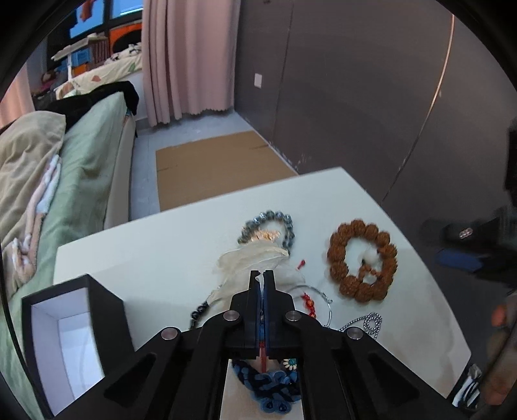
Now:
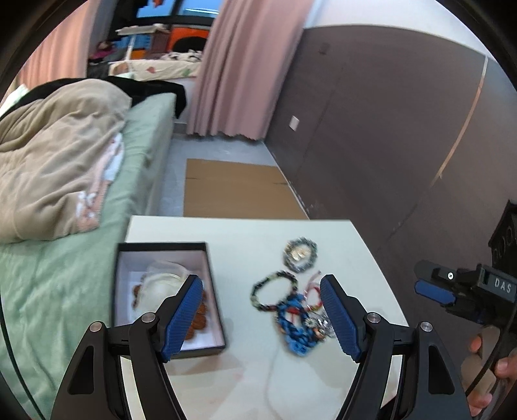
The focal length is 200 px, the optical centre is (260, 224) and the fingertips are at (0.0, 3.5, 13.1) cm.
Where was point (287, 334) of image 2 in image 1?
[250, 391]
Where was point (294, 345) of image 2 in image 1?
[265, 405]
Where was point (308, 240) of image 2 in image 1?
[276, 213]
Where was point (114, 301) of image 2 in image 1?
[34, 367]
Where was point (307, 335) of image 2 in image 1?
[290, 383]
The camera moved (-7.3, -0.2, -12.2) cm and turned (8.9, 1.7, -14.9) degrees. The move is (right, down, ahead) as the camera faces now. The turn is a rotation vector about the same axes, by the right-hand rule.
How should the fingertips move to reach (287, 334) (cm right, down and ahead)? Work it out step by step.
In image 1: (250, 391)
Lens distortion: too large to triangulate
Depth ≈ 20.6 cm
Right of the camera ≈ 3.2 cm
Down from the camera ≈ 12.9 cm
From the fingertips = (right, down, depth) − fingertips = (3.2, 12.9, 20.6) − (0.0, 3.5, 13.1) = (3.2, 9.4, 7.5) cm
Is that point where the fingertips would close? no
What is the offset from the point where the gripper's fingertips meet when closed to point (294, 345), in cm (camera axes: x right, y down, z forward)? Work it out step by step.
In image 1: (265, 405)
Lens distortion: too large to triangulate
Depth ≈ 19.9 cm
Right of the camera ≈ 4.0 cm
Down from the camera ≈ 14.1 cm
From the fingertips = (right, down, depth) − fingertips = (4.0, 14.1, 19.9) − (0.0, 3.5, 13.1) = (4.0, 10.6, 6.8) cm
Is that point where the fingertips would close? no
